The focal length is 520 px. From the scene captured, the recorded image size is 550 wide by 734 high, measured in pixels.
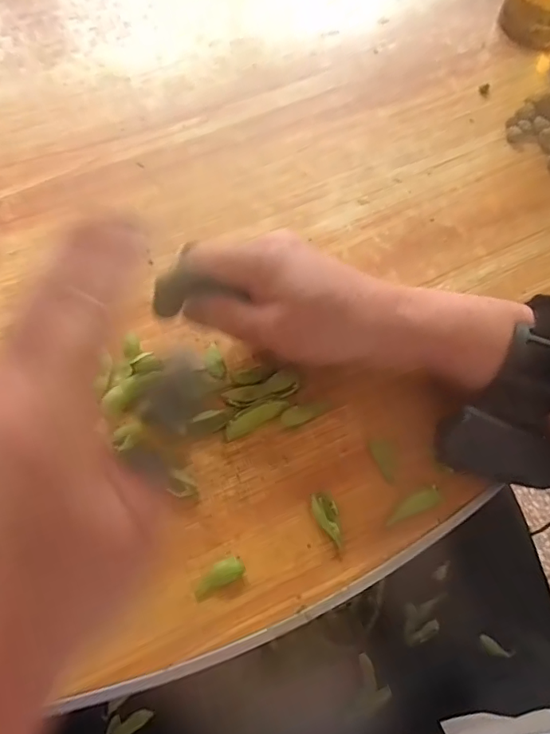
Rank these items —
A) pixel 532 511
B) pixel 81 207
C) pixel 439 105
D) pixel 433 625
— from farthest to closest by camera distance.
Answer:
pixel 532 511 → pixel 433 625 → pixel 439 105 → pixel 81 207

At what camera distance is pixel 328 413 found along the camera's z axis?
1.058ft

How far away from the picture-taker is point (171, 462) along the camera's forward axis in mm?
302

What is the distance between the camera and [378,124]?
0.41m

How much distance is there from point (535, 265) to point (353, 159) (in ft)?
0.50

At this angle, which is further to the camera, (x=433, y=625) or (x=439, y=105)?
(x=433, y=625)

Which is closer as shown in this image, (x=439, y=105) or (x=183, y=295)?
(x=183, y=295)

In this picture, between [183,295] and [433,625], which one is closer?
[183,295]

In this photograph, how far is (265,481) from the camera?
30.7cm

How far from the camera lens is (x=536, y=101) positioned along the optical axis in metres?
0.41

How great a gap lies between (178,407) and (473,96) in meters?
0.34

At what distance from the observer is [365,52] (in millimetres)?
443

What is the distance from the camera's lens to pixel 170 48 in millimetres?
436

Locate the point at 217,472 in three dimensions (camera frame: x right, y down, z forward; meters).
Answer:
(-0.034, 0.062, 0.306)

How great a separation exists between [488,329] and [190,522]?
7.57 inches

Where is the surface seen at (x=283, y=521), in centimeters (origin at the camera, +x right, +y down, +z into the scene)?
(0.5, 8.8, 29.8)

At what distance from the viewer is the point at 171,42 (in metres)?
0.44

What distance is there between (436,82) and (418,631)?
1.574ft

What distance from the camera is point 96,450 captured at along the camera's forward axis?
0.523 ft

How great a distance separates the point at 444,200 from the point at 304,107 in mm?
134

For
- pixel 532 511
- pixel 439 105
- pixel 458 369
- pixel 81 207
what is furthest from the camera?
pixel 532 511

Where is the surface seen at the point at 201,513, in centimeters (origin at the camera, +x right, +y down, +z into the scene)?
(-4.2, 8.3, 29.7)

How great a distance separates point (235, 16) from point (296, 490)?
40.7cm
